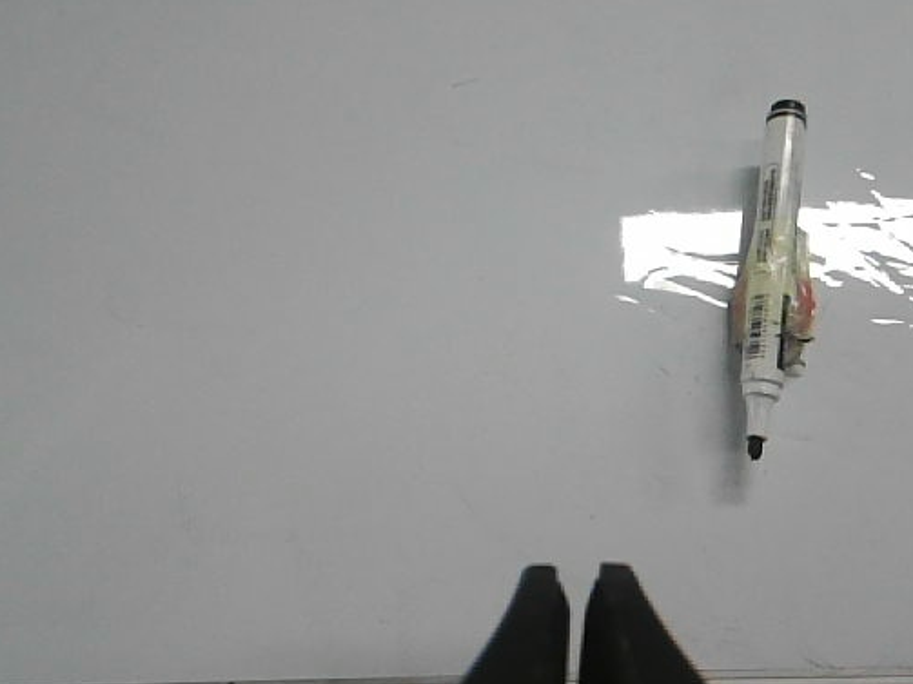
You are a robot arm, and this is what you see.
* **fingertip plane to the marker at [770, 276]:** 0.202 metres
